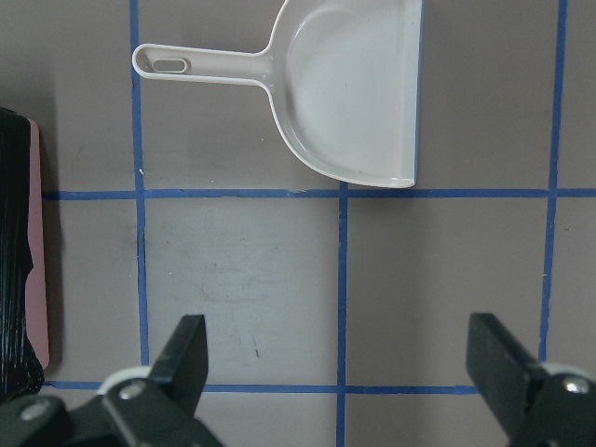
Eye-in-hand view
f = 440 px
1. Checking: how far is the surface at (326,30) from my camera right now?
Roughly 19.0in
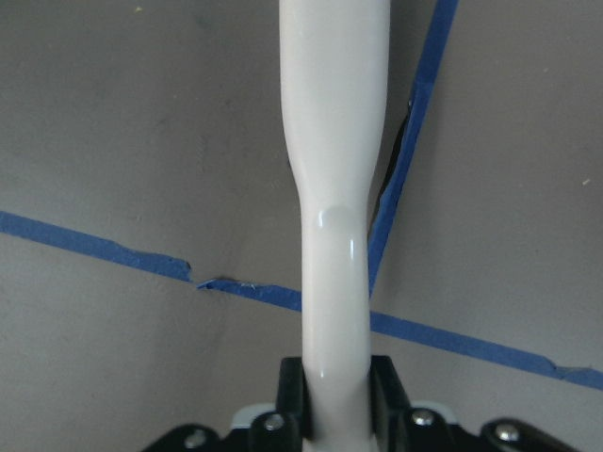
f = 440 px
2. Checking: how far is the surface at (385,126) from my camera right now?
Roughly 8.2in
